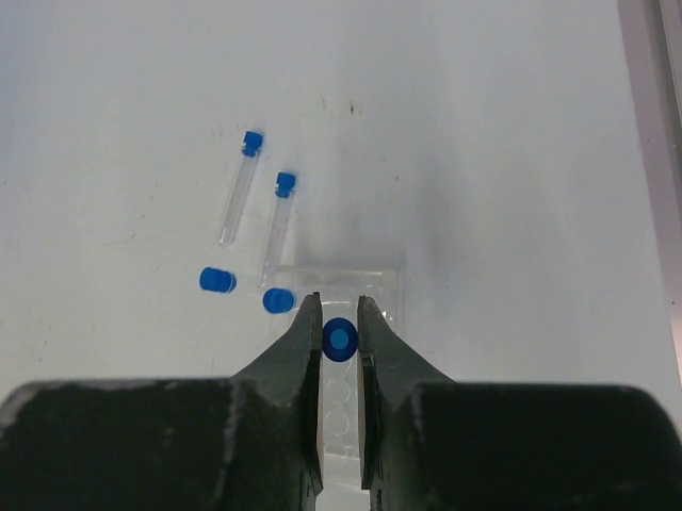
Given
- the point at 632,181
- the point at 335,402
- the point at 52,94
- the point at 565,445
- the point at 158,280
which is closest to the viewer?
the point at 565,445

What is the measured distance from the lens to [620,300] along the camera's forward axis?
23.4 centimetres

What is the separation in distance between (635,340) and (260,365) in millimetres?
232

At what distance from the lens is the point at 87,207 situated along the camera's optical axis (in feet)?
1.166

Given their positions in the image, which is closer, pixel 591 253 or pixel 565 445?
pixel 565 445

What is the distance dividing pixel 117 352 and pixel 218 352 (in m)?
0.096

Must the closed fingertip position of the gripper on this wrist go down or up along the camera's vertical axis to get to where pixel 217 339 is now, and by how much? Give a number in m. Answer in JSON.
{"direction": "down", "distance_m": 0.043}

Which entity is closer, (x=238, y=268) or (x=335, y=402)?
(x=335, y=402)

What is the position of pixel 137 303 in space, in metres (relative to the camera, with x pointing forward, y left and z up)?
(0.332, 0.167, -0.037)

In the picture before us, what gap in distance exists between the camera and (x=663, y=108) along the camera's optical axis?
0.792ft

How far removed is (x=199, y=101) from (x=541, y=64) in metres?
0.249

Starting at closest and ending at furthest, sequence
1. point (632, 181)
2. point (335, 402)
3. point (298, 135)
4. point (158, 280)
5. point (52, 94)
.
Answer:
point (632, 181) → point (335, 402) → point (298, 135) → point (158, 280) → point (52, 94)

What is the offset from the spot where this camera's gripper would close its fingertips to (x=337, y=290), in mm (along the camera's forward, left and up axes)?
(134, 5, -5)

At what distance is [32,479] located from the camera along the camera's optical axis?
0.030m

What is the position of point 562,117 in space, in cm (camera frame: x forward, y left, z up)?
(25.1, -13.1, 8.5)

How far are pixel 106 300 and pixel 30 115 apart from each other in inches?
7.82

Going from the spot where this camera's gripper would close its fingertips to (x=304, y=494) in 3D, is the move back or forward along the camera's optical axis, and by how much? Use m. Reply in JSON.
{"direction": "back", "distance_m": 0.078}

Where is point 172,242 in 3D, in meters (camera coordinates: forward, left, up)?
(0.327, 0.137, 0.013)

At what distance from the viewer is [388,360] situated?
89mm

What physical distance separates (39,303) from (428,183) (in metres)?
0.349

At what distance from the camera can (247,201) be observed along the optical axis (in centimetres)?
30.9

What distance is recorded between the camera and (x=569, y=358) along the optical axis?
0.240 metres

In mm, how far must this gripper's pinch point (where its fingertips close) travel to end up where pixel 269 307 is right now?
65

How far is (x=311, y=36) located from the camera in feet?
0.996

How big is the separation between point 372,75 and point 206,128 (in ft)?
0.445

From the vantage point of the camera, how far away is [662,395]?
0.225m

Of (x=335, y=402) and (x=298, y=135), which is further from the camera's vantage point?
(x=298, y=135)
